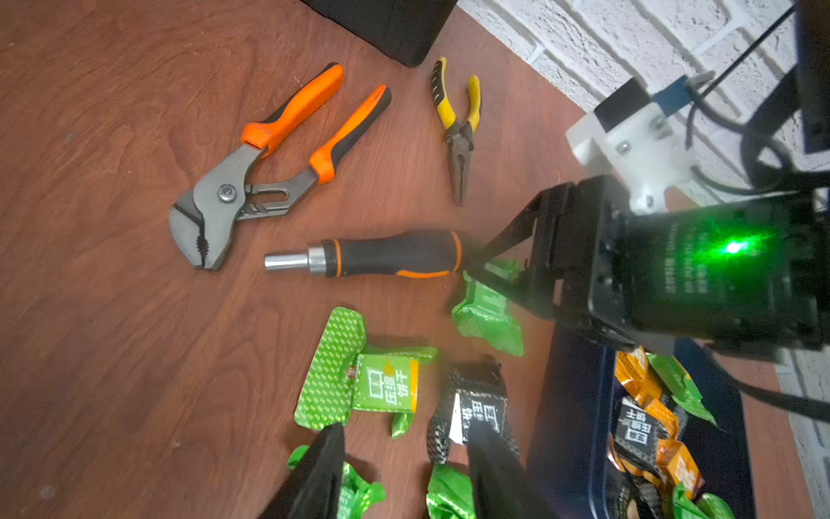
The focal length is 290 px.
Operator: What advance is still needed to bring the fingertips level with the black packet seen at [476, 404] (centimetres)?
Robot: 7.0 cm in the pointing direction.
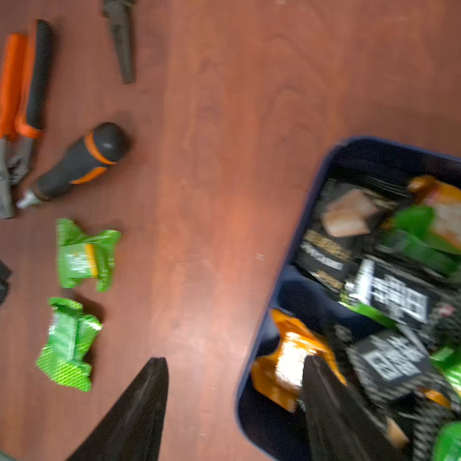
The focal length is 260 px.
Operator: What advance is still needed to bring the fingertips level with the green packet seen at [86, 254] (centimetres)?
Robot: 14.4 cm in the pointing direction.
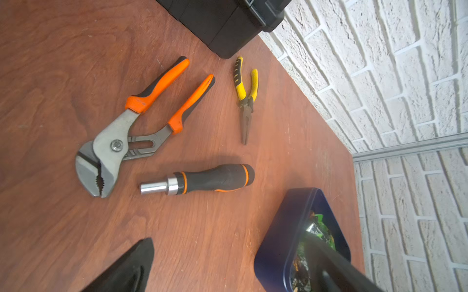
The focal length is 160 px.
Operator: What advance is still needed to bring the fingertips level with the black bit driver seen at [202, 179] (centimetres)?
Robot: 9.8 cm in the pointing direction.
